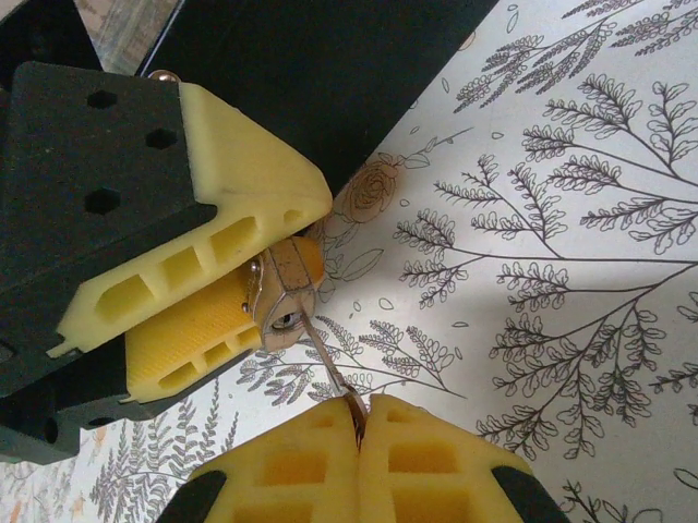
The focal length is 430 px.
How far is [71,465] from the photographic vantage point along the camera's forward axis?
30.0cm

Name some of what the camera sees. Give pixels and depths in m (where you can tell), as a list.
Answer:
- padlock (284, 292): 0.094 m
- key (331, 374)

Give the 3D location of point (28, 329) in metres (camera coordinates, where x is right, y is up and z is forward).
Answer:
(-0.052, -0.011, 0.068)

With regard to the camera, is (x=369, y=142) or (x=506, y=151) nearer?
(x=506, y=151)

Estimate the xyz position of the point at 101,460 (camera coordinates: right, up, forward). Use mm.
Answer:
(-158, -126, 266)

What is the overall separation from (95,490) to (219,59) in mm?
268

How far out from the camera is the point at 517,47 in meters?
0.14

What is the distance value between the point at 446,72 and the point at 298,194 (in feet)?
0.32

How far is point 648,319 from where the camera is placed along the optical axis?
90mm

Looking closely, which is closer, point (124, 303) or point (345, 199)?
point (124, 303)

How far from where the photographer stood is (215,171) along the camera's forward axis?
79mm

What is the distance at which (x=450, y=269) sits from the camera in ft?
0.42

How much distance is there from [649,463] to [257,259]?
0.09 metres

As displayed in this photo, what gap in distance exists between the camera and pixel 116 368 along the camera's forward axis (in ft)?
0.34

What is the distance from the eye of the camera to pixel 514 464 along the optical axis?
0.210 ft

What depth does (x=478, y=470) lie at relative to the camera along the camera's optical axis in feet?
0.21

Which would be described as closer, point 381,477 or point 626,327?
point 381,477

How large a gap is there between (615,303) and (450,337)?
0.141 ft
